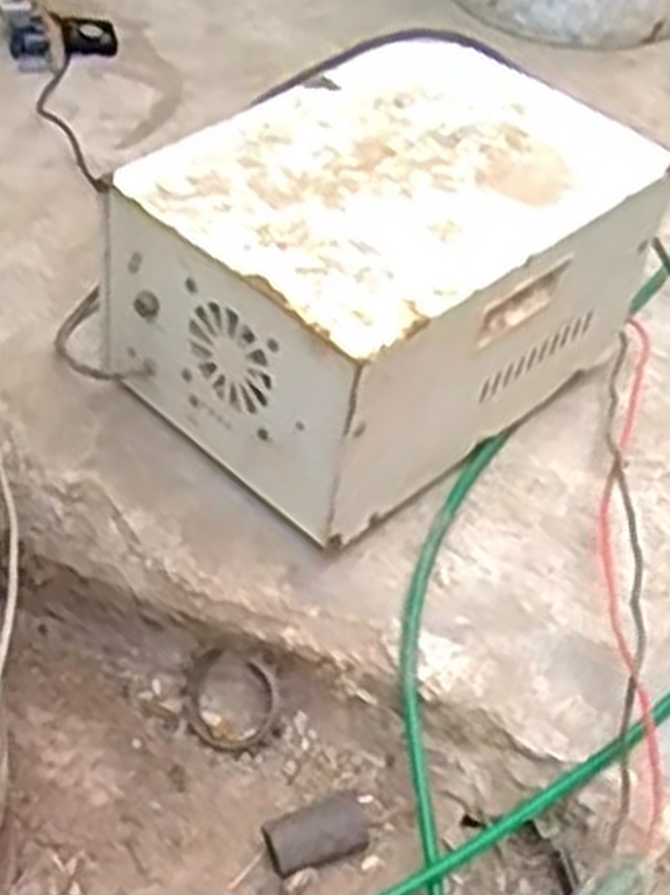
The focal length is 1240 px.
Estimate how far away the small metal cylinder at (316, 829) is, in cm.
70.4
